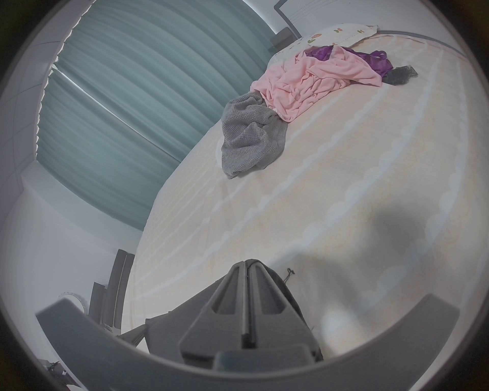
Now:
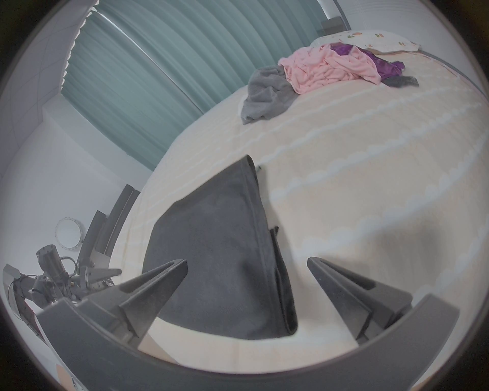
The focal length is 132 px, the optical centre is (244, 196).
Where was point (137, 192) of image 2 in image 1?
[132, 255]
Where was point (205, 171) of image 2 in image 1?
[198, 261]
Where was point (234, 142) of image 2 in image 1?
[225, 212]
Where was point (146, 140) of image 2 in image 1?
[129, 200]
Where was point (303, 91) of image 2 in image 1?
[293, 116]
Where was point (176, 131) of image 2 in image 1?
[157, 186]
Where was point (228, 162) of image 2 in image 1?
[228, 251]
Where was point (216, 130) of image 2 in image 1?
[197, 188]
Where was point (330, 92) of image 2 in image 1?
[332, 110]
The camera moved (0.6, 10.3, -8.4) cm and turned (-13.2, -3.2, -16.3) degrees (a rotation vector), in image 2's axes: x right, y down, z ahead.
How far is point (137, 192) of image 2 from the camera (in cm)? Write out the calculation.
Match in image 1: (132, 255)
Lens distortion: too large to triangulate
Estimated depth ~ 195.9 cm
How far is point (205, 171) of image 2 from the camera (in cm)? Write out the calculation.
Match in image 1: (198, 261)
Lens distortion: too large to triangulate
Estimated depth ~ 32.8 cm
